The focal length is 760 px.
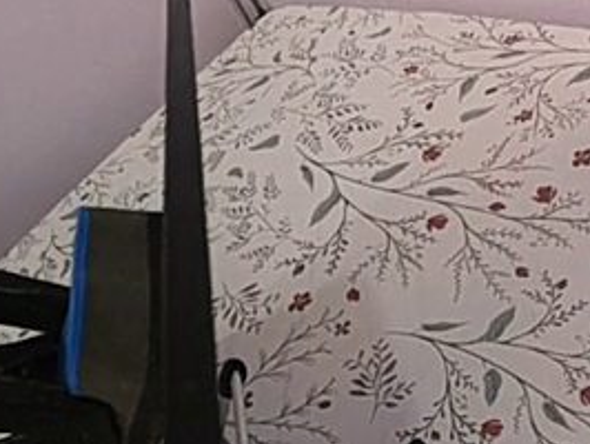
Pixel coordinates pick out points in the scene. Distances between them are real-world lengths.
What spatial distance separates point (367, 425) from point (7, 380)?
296 millimetres

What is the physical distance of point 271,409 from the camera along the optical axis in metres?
0.445

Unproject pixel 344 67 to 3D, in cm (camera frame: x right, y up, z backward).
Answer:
(4.9, 14.5, -70.8)

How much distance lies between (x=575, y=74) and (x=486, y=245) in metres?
0.176

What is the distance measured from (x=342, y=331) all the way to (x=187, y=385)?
1.297ft

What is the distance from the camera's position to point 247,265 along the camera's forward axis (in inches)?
22.03

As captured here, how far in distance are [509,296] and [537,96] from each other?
18.8 cm

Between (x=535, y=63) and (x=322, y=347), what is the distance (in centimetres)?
29.1

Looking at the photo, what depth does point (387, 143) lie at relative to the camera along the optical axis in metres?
0.589

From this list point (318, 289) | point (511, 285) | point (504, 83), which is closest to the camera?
point (511, 285)

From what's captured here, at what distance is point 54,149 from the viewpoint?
2.731 ft

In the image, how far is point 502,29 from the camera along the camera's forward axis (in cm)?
63.1

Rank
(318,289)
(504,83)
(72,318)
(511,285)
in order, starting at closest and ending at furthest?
1. (72,318)
2. (511,285)
3. (318,289)
4. (504,83)

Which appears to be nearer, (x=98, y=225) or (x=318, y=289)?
(x=98, y=225)

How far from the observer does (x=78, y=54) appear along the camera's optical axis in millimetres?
826

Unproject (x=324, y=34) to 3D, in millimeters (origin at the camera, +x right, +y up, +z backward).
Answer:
(34, 195, -776)

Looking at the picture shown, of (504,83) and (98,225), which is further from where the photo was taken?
(504,83)

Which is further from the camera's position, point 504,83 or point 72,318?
point 504,83

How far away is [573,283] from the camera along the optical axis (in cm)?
40.9

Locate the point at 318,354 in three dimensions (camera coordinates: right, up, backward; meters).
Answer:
(0.015, -0.081, -0.460)

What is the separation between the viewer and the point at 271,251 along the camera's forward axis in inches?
21.90

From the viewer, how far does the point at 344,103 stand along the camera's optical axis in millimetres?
657

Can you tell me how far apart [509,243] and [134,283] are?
1.173ft
